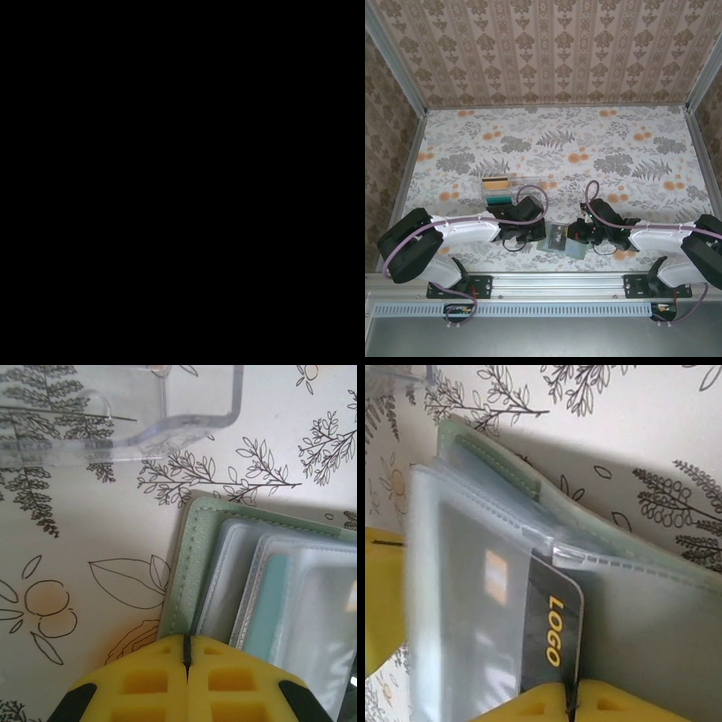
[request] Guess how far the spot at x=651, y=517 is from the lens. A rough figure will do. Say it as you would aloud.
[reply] Four inches.
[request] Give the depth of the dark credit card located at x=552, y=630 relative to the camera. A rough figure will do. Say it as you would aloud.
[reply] Four inches.
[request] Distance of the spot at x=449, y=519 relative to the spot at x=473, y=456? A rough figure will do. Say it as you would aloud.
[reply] One inch.
